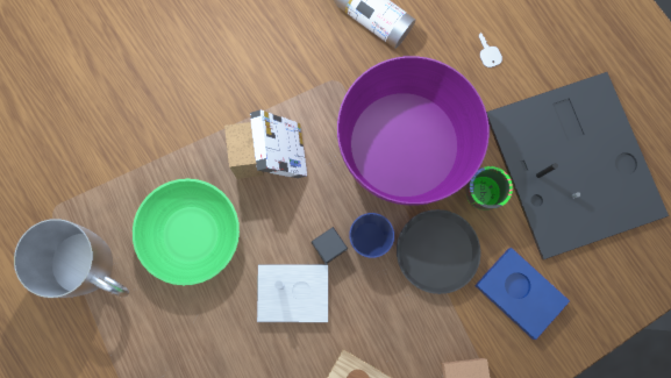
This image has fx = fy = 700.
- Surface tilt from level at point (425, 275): 0 deg
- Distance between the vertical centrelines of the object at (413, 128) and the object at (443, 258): 15 cm
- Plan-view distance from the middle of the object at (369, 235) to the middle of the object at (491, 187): 16 cm
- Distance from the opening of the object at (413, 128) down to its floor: 8 cm
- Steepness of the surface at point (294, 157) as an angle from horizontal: 62 deg
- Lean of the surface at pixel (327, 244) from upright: 90 deg
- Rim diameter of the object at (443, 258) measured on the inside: 10 cm
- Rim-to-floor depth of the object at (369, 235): 5 cm
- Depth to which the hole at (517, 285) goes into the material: 1 cm
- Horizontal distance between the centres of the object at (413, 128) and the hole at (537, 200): 19 cm
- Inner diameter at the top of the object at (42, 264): 9 cm
